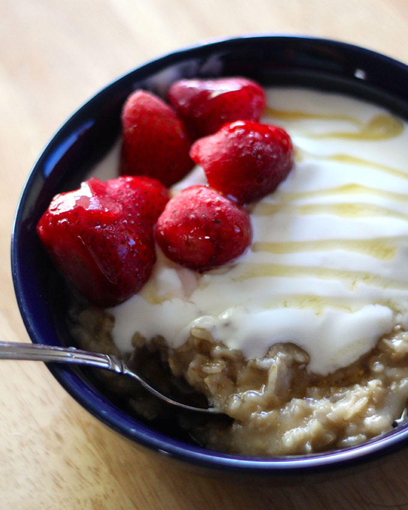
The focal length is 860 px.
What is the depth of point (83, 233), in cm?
25.2
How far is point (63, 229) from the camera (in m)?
0.253
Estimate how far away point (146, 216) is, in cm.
27.0
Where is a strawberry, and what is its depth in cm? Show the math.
Position in the image: (101, 239)
Edge pixels: (83, 182), (122, 300)
Apparent span = √((122 − 83)² + (300 − 182)²) = 124 px
Real span ≈ 3.7 cm
Depth = focal length × real span ÷ apparent span = 860 × 3.7 ÷ 124 = 25.7 cm
